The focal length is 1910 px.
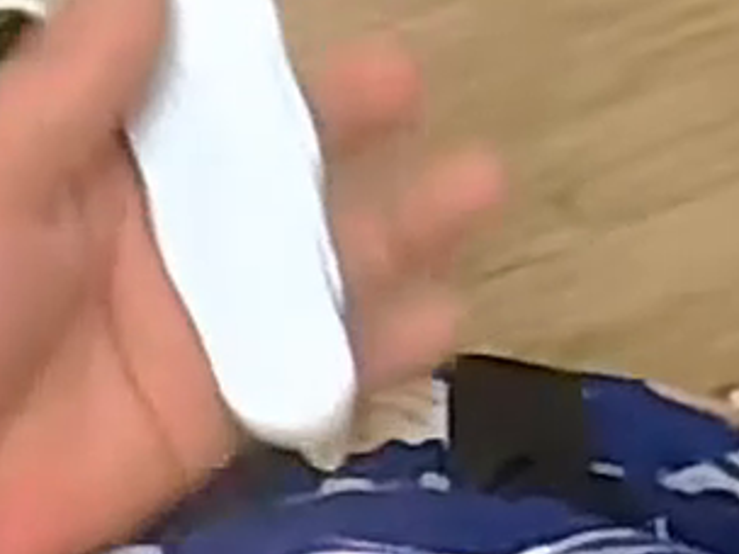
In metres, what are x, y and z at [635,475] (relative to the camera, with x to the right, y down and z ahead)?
(0.058, 0.043, 0.421)

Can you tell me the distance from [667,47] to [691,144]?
27 mm

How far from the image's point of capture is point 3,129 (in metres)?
0.315

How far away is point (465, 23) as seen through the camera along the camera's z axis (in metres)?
0.517

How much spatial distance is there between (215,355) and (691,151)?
21.9cm

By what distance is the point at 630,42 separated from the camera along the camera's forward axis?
52.1cm

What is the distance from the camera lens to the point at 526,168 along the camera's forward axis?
1.710 ft

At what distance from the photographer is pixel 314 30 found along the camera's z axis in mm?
514

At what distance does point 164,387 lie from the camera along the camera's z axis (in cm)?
34.6

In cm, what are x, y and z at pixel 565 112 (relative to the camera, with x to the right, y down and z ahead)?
(5.3, -4.5, 52.1)

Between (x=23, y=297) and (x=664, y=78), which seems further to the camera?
(x=664, y=78)

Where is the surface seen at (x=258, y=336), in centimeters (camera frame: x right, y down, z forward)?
(-2.0, 1.1, 34.3)

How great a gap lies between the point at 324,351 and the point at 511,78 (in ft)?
0.643

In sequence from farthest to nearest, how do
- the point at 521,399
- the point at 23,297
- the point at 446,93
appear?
the point at 446,93 > the point at 521,399 > the point at 23,297

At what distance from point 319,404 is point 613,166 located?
8.02 inches

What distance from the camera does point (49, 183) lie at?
323 mm

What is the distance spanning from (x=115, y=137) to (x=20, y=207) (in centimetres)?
2.9

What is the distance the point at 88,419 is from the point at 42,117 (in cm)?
5.5

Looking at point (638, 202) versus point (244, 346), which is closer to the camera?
point (244, 346)

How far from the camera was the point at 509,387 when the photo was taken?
44.2 cm

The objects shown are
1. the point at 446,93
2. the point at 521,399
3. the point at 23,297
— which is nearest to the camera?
the point at 23,297

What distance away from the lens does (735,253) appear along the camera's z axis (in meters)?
0.525
